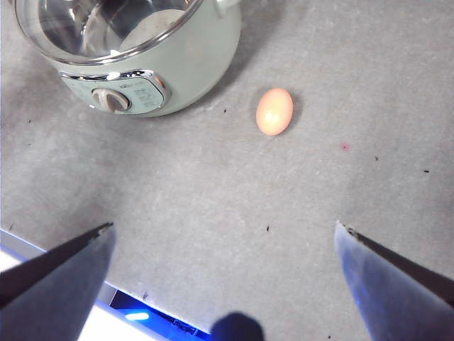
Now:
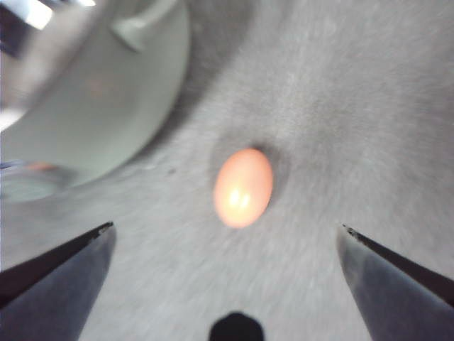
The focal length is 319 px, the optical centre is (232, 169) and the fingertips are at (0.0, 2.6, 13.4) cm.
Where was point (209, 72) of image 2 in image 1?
[250, 51]
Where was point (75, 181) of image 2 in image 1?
[169, 103]
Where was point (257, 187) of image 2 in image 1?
[283, 111]
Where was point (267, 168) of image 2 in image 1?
[289, 101]
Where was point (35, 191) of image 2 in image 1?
[152, 100]
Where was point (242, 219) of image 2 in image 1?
[273, 129]
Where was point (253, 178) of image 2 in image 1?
[281, 105]
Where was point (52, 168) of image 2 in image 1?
[162, 84]
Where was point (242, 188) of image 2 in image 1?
[273, 110]
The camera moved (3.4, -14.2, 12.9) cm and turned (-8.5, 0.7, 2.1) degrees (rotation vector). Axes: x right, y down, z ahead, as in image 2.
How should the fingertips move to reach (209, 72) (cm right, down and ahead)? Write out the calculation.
Same point in image 1: (250, 51)
Lens distortion: small
Corrected for the turn = (250, 51) rotated by (8.5, -0.7, -2.1) degrees = (242, -7)
Shift in y = -7 - 72 = -79 px
Pixels from centre = -7 - 169 = -176 px
Depth = (focal length * move down - pixels from centre * move ahead) / shift = (319 * (-14.2) - (-176) * 12.9) / (-79) = (-4529.8 - (-2270.4)) / (-79) = -2259.4 / (-79) = 28.6 cm
Right of the camera = (x - centre x) * depth / focal length = (209 - 232) * 28.6 / 319 = -2.1 cm
Down from the camera = (y - centre y) * depth / focal length = (72 - 169) * 28.6 / 319 = -8.7 cm
Offset = (right, down, depth) - fingertips = (-2.1, -8.7, 28.6) - (0.0, 2.6, 13.4) = (-2.1, -11.3, 15.2) cm
Is that point where the fingertips would close? no
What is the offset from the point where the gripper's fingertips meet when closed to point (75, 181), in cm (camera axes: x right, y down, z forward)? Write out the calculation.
Same point in image 1: (169, 103)
Lens distortion: small
Corrected for the turn = (169, 103) rotated by (8.5, -0.7, -2.1) degrees = (159, 54)
Shift in y = 54 - 181 = -127 px
Pixels from centre = 54 - 169 = -115 px
Depth = (focal length * move down - pixels from centre * move ahead) / shift = (319 * (-14.2) - (-115) * 12.9) / (-127) = (-4529.8 - (-1483.5)) / (-127) = -3046.3 / (-127) = 24.0 cm
Right of the camera = (x - centre x) * depth / focal length = (75 - 232) * 24.0 / 319 = -11.8 cm
Down from the camera = (y - centre y) * depth / focal length = (181 - 169) * 24.0 / 319 = 0.9 cm
Offset = (right, down, depth) - fingertips = (-11.8, 0.9, 24.0) - (0.0, 2.6, 13.4) = (-11.8, -1.7, 10.6) cm
Is that point where the fingertips would close? no
